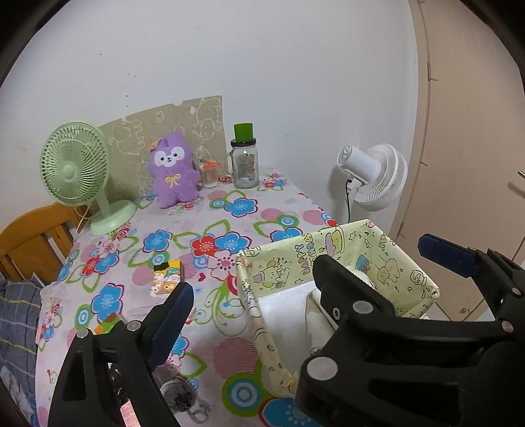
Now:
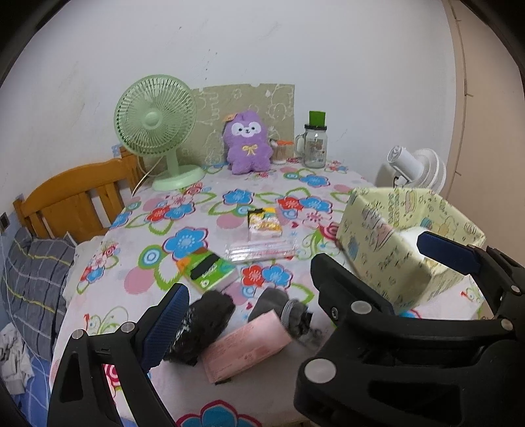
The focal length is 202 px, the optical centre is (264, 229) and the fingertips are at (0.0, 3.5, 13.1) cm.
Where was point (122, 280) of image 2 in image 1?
[65, 339]
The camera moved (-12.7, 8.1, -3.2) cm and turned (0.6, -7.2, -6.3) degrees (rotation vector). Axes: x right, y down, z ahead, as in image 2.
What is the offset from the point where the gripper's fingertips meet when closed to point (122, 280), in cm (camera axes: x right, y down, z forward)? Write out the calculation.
Same point in image 1: (65, 339)
Lens distortion: too large to triangulate
Depth by eye ≈ 25.4 cm
Right of the camera ≈ -22.3 cm
Down from the camera ≈ 7.9 cm
Offset = (right, down, depth) - fingertips = (-22.3, 7.9, 25.4) - (0.0, 3.5, 13.1) = (-22.3, 4.4, 12.3) cm
Between the fingers? no
